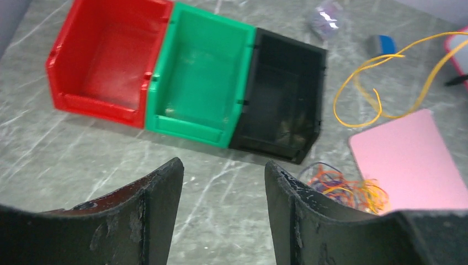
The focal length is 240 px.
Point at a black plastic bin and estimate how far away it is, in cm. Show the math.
Position in the image: (277, 132)
Edge pixels: (270, 156), (297, 41)
Apparent size = sqrt((297 - 270)^2 + (156 - 41)^2) = 118 px
Real size: about 18.2 cm
Distance = focal length * real size / apparent size = 240 * 18.2 / 118 = 37.0 cm
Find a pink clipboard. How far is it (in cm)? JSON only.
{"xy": [400, 151], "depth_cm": 45.5}
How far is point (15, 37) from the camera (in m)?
0.354
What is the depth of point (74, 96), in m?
0.311
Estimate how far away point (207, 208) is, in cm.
36.0
